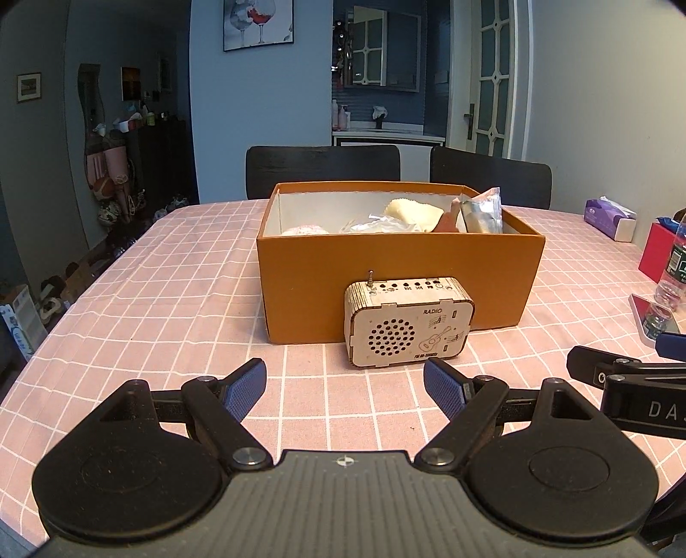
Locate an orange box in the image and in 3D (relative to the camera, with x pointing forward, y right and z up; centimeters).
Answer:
[398, 274], at (28.8, 4.9, 1.2)

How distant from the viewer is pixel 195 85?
5.120 ft

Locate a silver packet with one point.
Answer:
(482,212)

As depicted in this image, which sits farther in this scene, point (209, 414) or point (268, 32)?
point (268, 32)

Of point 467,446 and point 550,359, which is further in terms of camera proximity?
point 550,359

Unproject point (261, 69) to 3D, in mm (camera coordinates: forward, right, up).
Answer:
(1564, -504, 1317)

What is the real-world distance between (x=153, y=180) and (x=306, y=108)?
182.1 cm

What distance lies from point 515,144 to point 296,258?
136.7 centimetres

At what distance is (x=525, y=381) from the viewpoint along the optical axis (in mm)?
272

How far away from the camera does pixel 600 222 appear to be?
0.681 meters

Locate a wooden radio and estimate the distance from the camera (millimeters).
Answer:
(409, 328), 275 millimeters

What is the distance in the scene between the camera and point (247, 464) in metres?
0.058

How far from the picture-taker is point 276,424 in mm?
238

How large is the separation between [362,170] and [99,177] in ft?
8.477

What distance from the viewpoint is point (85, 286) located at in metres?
1.464

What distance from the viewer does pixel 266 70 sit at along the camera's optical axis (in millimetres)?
1569

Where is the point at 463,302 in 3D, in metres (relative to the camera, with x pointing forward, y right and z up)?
(0.268, 0.104, -0.013)

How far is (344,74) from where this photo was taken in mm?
2036

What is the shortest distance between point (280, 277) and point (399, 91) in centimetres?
250.9

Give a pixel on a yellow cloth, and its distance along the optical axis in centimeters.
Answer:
(413,210), 37.1 centimeters
